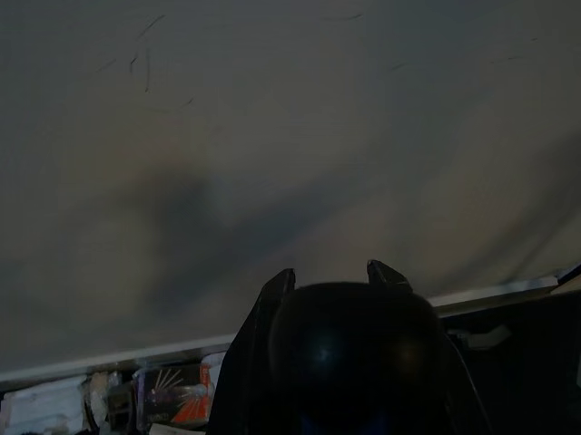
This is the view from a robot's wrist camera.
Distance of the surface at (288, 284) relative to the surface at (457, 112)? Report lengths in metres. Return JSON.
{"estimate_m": 0.265}
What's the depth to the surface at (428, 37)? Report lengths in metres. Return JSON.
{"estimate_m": 0.240}
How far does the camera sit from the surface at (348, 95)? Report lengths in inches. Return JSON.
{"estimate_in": 10.6}
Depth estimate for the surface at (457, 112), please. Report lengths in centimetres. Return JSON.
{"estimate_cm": 30.2}
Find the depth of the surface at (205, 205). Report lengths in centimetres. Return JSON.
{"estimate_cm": 35.2}
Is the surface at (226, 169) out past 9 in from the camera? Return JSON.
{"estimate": true}
